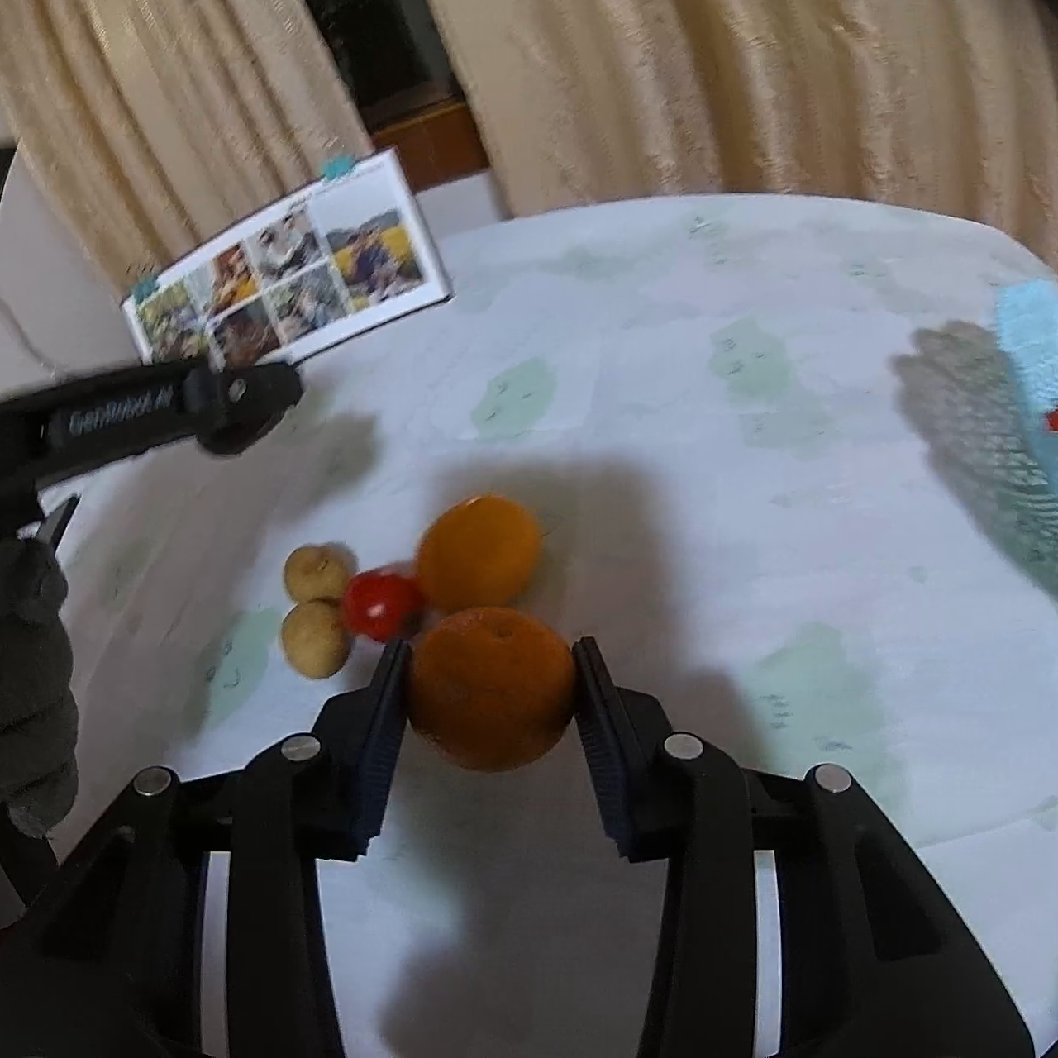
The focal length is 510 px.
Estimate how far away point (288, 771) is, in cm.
6.8
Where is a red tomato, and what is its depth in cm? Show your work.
Position in the image: (379, 604)
Edge pixels: (370, 637), (393, 572)
Apparent size = sqrt((393 - 370)^2 + (637 - 572)^2) = 69 px
True size: about 2.3 cm
Depth = focal length * true size / apparent size = 510 * 2.3 / 69 = 17.0 cm
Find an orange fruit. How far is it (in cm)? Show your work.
Position in the image: (490, 671)
Edge pixels: (410, 686), (572, 692)
Apparent size = sqrt((572 - 410)^2 + (692 - 686)^2) = 162 px
True size: about 3.4 cm
Depth = focal length * true size / apparent size = 510 * 3.4 / 162 = 10.7 cm
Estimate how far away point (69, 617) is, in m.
0.274
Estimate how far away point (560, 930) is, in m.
0.098
